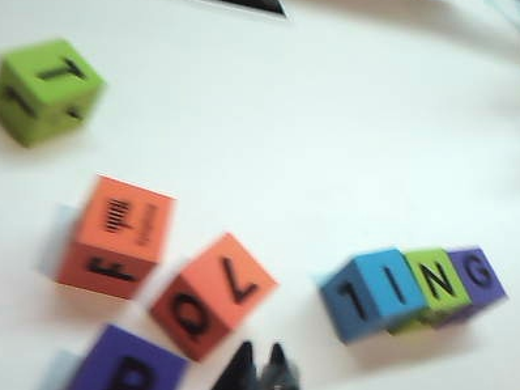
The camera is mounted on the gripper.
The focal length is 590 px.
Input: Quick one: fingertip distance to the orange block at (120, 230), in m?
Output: 0.288 m
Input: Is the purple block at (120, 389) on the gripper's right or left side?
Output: left
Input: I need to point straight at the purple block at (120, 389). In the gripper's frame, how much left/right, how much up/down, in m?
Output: 0.091 m to the left / 0.183 m down
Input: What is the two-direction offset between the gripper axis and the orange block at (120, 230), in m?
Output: 0.112 m to the left / 0.150 m down
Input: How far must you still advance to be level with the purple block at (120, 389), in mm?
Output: 135 mm
